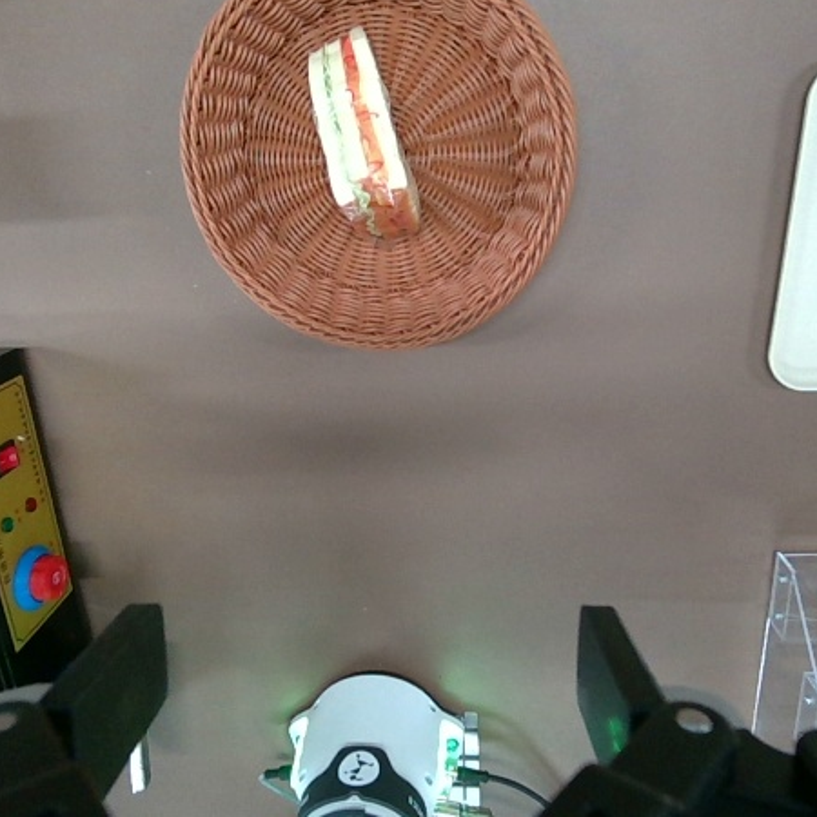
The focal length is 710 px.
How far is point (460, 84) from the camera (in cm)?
53.6
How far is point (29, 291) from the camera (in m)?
0.62
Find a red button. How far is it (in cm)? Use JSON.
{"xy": [49, 578], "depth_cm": 65.5}
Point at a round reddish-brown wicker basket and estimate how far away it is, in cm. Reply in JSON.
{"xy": [480, 220], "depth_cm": 57.2}
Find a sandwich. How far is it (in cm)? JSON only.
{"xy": [362, 138], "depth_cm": 46.7}
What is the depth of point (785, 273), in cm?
57.7
